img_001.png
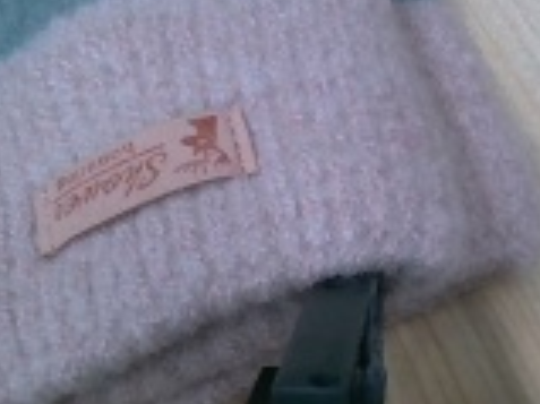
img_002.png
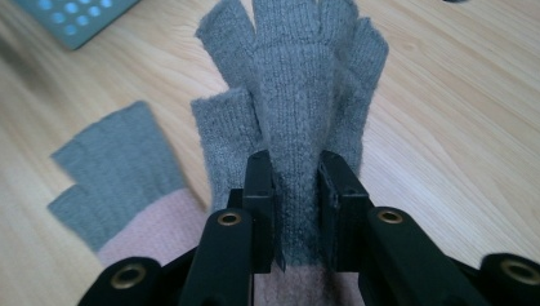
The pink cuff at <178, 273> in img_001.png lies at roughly 9.9 centimeters from the camera.
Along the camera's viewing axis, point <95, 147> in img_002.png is 25.1 centimeters out.
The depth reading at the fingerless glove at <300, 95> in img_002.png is 9.4 centimeters.
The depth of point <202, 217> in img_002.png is 23.1 centimeters.
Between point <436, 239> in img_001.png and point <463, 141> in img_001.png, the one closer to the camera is point <436, 239> in img_001.png.
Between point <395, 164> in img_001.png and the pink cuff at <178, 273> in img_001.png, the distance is 3.1 centimeters.
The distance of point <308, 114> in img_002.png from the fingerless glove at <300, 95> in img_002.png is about 0.7 centimeters.
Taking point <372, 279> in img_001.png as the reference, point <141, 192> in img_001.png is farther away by 2.5 centimeters.
